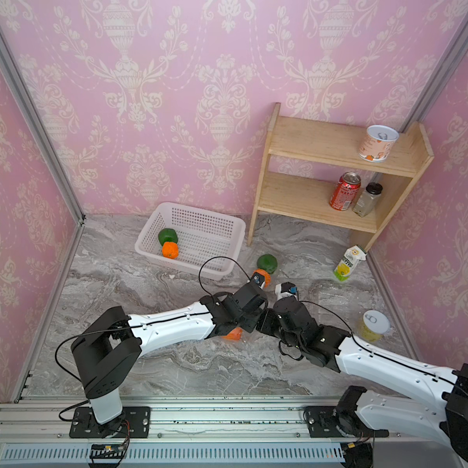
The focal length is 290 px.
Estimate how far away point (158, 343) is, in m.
0.50
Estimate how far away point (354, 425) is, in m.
0.65
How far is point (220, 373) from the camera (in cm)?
83.3
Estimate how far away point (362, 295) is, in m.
0.99
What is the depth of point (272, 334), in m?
0.74
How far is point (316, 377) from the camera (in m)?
0.83
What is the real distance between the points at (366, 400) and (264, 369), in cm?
27.5
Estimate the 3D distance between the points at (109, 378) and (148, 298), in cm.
53.6
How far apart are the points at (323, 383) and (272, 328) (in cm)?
25.4
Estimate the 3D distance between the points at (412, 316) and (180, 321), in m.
0.84
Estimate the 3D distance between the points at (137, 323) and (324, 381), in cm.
61.8
